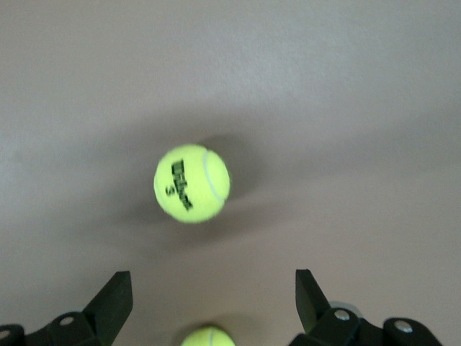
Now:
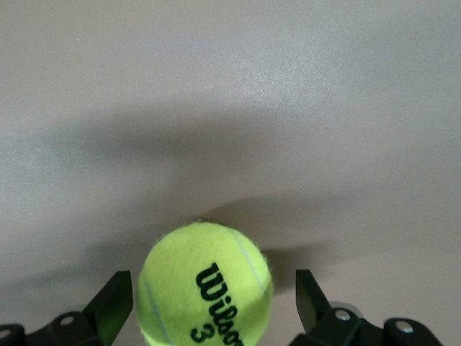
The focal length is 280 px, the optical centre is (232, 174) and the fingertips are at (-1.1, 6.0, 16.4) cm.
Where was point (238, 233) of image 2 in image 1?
[211, 148]
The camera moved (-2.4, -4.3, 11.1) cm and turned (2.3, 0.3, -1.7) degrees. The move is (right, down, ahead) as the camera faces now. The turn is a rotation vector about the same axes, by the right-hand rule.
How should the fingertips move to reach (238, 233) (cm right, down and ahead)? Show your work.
Same point in image 1: (211, 148)
Lens distortion: small
Without the rotation = (211, 148) rotated by (-2.3, -0.3, 1.7) degrees = (210, 159)
Disparity in y = 159 - 233 = -74 px
Pixels from centre = 159 - 174 = -15 px
Depth = (focal length · move down - pixels from centre · move ahead) / disparity = (280 · (-4.3) - (-15) · 11.1) / (-74) = (-1204 - (-166.5)) / (-74) = -1037.5 / (-74) = 14.0 cm
Right of the camera = (x - centre x) · depth / focal length = (238 - 232) · 14.0 / 280 = 0.3 cm
Down from the camera = (y - centre y) · depth / focal length = (233 - 174) · 14.0 / 280 = 3.0 cm
Offset = (right, down, depth) - fingertips = (0.3, 3.0, 14.0) - (-1.1, 6.0, 16.4) = (1.4, -3.0, -2.4) cm
Would the fingertips close on that exact spot? no
